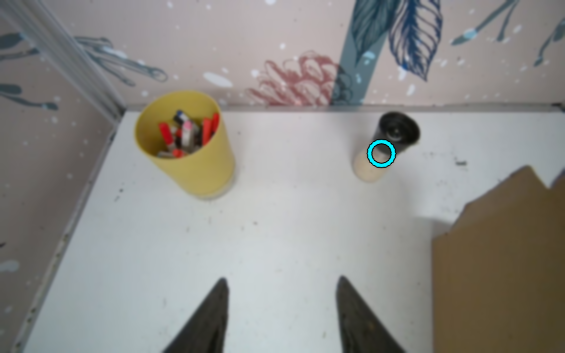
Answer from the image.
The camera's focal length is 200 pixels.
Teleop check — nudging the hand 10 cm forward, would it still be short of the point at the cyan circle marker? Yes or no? Yes.
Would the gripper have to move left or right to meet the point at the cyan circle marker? Right.
